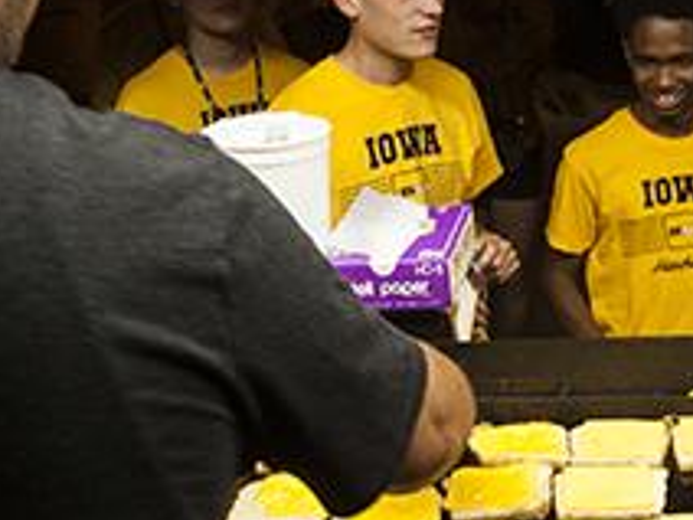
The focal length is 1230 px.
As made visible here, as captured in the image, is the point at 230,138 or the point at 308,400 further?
the point at 230,138

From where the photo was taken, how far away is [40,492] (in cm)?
121

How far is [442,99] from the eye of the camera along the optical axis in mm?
3804

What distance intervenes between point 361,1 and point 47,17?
1.97m

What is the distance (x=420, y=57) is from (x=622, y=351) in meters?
1.19

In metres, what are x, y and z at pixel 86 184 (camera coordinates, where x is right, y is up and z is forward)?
(-0.23, 0.07, 1.20)

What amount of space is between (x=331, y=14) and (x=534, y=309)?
2.57 m

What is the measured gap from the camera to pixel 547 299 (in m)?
3.90

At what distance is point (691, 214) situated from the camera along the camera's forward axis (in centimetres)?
359

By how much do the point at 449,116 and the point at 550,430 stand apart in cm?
136

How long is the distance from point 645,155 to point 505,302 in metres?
0.65

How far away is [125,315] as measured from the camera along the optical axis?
120 cm

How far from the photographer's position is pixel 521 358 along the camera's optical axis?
9.70ft

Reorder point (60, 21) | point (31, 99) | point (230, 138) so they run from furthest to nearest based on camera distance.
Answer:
point (60, 21) > point (230, 138) > point (31, 99)

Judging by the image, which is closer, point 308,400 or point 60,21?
point 308,400

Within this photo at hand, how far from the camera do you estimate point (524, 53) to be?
5.49 metres

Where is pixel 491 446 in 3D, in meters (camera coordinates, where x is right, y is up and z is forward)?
(0.32, -0.40, 2.67)

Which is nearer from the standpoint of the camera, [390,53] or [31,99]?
[31,99]

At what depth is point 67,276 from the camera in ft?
3.87

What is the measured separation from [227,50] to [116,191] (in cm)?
302

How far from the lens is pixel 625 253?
11.9ft

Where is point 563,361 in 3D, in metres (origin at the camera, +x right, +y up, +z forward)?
(0.52, -0.24, 2.93)

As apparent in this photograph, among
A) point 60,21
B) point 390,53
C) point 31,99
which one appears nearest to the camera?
point 31,99
